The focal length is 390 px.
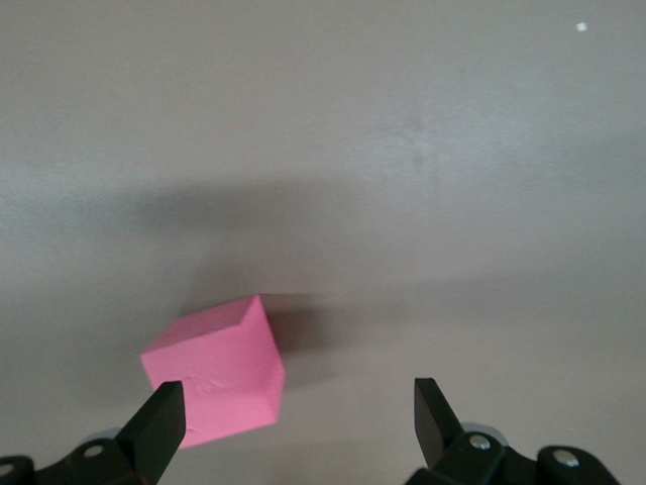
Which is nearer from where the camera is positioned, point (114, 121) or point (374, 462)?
point (114, 121)

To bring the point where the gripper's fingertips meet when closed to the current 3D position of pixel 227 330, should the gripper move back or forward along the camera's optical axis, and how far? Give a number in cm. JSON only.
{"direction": "forward", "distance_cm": 4.4}

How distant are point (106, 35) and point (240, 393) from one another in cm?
22.6

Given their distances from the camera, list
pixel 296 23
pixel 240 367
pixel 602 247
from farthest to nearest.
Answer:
pixel 602 247 → pixel 296 23 → pixel 240 367

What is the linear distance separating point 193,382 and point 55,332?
128 millimetres

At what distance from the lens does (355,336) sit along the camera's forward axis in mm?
267

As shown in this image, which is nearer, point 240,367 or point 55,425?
point 240,367

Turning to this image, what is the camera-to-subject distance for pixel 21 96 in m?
0.241

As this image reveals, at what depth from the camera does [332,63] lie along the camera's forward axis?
238 millimetres

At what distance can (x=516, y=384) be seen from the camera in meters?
0.274

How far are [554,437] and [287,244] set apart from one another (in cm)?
23.8

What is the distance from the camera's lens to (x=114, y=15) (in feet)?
0.766

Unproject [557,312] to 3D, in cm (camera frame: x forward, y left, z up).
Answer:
(26.5, -15.9, -4.7)

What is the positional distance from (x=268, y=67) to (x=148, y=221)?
0.125m

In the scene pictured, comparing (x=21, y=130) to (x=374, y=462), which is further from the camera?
(x=374, y=462)

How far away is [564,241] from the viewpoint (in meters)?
0.257

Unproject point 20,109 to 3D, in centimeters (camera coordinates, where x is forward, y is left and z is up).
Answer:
(24.2, 19.0, 8.4)

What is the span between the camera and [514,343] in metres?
0.269

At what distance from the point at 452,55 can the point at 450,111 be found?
1.32 inches

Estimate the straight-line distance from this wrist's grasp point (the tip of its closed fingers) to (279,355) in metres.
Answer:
0.107

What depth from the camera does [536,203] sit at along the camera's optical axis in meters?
0.253

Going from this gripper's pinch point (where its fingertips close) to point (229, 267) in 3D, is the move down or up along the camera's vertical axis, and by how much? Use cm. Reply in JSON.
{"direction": "up", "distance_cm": 4.4}

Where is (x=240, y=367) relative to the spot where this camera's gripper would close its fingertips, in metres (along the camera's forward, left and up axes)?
(0.045, 0.034, -0.006)

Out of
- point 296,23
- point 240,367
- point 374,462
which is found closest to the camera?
point 240,367

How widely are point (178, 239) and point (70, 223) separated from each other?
0.234 feet

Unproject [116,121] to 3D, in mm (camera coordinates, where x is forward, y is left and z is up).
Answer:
(243, 131, 77)

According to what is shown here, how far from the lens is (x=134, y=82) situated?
0.240 m
